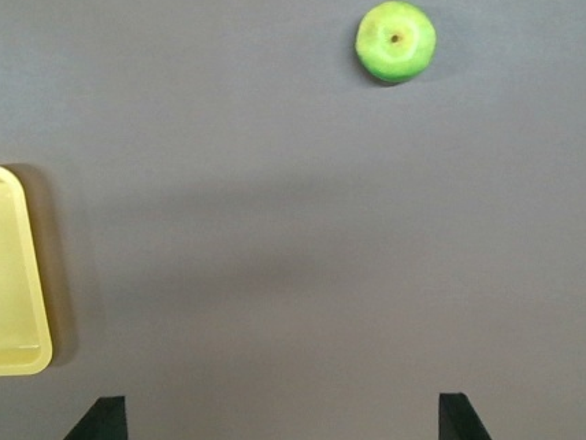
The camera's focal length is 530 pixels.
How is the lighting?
The lighting is soft and somewhat dim, with gentle shadows on the surface.
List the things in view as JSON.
["round green fruit", "yellow tray", "grey surface", "dark gripper fingertips"]
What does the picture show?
A round green fruit, possibly an apple, and part of a yellow tray sit on a plain grey surface, with two dark gripper tips at the bottom edge.
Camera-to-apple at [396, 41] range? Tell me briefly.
About 51.5 cm.
